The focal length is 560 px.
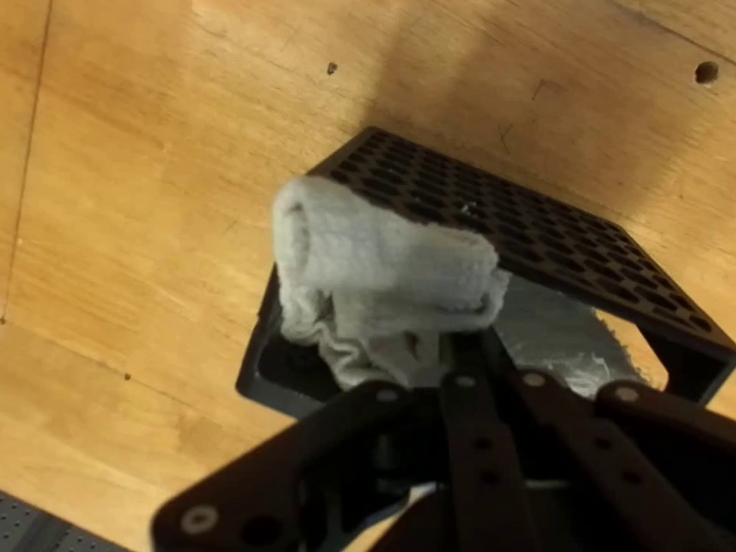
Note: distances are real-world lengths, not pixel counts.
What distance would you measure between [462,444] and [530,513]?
0.065 feet

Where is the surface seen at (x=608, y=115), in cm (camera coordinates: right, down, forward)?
(11.2, -7.5, 26.3)

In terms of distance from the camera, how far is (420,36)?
10.34 inches

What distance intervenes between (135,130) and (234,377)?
0.155m

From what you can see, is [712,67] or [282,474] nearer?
[282,474]

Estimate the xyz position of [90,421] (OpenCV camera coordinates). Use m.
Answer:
(-0.189, 0.099, 0.383)

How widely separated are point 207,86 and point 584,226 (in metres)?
0.195

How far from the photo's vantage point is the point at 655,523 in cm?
7.6

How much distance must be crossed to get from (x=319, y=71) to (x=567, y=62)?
0.116 metres

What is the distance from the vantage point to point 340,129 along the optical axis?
0.932 ft

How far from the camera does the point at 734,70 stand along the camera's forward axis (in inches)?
9.80

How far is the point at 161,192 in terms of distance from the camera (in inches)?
12.28

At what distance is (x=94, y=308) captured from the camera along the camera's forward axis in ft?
1.141

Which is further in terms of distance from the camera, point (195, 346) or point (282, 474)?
point (195, 346)

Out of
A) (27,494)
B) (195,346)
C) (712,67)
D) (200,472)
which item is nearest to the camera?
(712,67)

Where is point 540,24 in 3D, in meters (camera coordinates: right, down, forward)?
(0.077, -0.113, 0.253)

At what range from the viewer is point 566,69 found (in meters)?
0.259

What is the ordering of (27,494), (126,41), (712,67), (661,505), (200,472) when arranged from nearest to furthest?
(661,505) < (712,67) < (126,41) < (200,472) < (27,494)

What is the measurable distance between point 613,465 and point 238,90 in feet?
0.830

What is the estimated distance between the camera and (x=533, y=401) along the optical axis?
0.120 meters

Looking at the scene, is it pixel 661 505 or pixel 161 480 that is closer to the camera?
pixel 661 505

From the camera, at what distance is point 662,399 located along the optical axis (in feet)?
0.386

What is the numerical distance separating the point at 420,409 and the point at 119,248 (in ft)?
0.868
